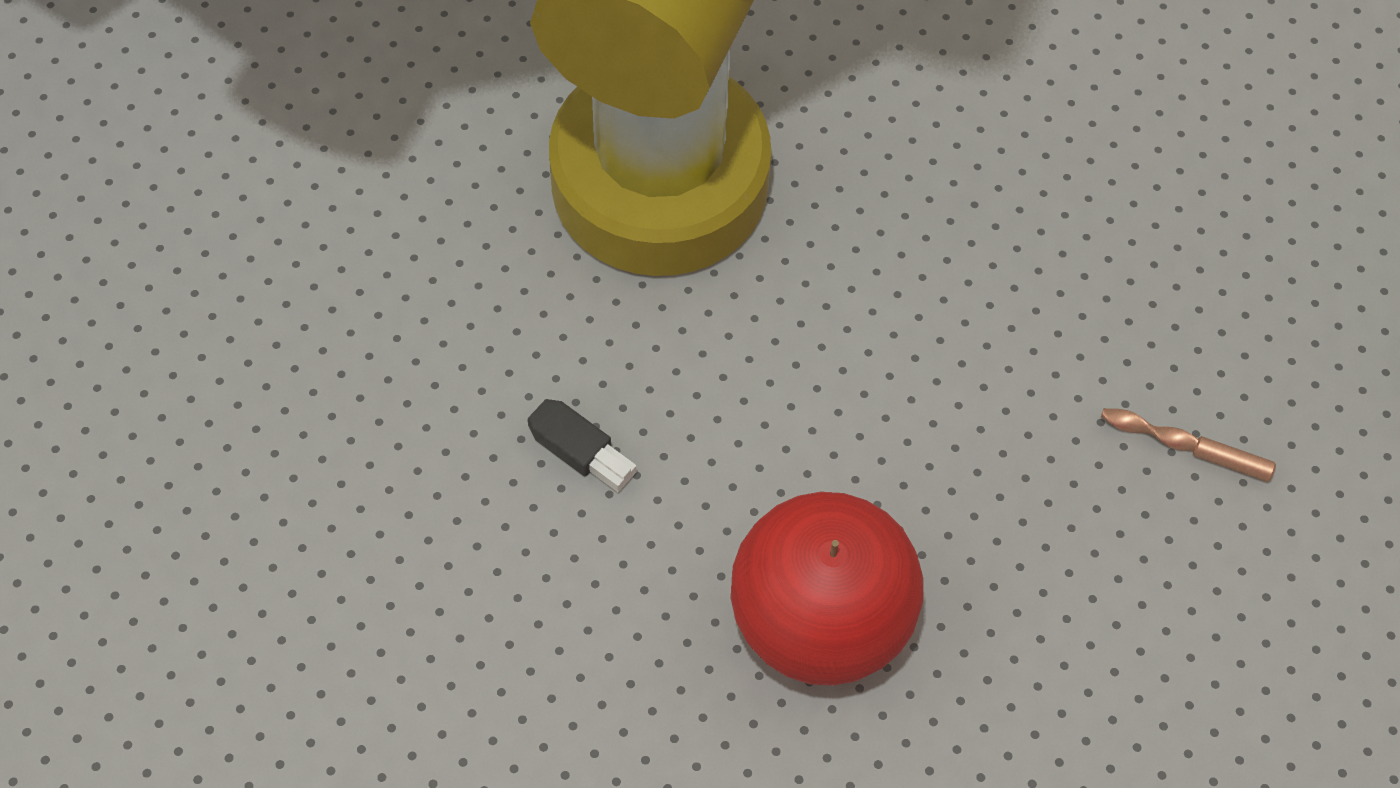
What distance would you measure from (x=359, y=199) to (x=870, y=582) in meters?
0.294

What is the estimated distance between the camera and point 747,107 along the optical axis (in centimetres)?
91.3

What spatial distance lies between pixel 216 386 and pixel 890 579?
293 mm

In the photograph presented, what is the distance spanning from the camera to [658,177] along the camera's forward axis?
879 mm

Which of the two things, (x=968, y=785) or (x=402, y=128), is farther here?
(x=402, y=128)

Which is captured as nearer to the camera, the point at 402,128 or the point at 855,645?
the point at 855,645

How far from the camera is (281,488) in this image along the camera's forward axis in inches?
34.19

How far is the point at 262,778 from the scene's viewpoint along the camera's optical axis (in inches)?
32.08

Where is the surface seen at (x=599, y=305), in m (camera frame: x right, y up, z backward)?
(-0.042, 0.037, -0.909)

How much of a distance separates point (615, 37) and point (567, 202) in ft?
0.420

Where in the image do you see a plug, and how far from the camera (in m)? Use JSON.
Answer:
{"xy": [579, 443], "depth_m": 0.867}

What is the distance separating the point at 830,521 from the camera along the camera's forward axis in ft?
2.609

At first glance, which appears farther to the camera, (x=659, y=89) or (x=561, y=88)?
(x=561, y=88)

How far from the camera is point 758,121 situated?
91.0 centimetres

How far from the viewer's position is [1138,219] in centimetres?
93.2

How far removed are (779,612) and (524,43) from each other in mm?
315

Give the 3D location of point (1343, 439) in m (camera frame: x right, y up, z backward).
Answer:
(0.262, -0.019, -0.887)

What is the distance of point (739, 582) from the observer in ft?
2.635
